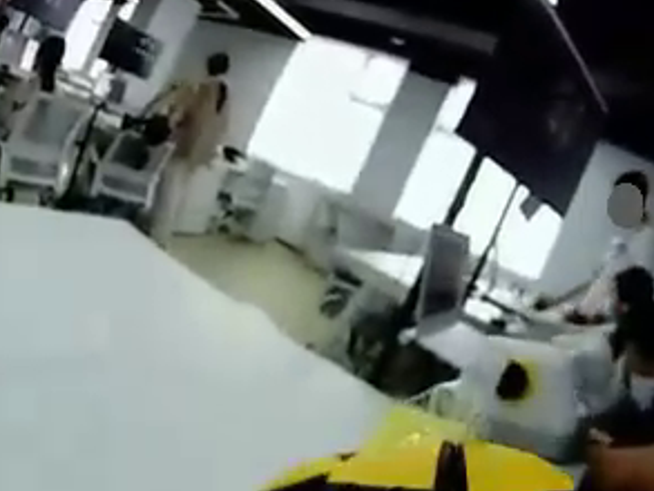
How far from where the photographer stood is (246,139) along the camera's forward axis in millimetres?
5829

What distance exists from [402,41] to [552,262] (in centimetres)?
271.8

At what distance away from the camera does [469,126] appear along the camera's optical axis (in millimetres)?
788

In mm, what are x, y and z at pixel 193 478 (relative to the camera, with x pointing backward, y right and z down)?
(-472, -164, 256)

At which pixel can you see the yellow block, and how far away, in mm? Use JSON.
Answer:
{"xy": [420, 474], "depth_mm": 89}

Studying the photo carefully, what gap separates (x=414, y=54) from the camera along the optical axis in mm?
4842

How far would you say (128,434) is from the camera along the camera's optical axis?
495 mm

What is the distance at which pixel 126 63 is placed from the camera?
3.275 m

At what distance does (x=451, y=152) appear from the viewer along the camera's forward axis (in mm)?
4757

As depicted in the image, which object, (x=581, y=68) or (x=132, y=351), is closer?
(x=132, y=351)

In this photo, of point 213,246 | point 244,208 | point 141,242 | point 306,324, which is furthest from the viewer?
point 244,208

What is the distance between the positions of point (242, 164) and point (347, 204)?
1186mm

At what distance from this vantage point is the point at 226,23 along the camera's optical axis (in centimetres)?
623.3

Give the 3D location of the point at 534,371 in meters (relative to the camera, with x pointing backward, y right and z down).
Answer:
(-0.221, 0.104, 0.067)

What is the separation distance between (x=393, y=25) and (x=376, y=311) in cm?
305.1

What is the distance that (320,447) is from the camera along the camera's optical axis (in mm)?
638

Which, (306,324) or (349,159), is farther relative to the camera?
(349,159)

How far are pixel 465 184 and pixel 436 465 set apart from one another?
102.3 cm
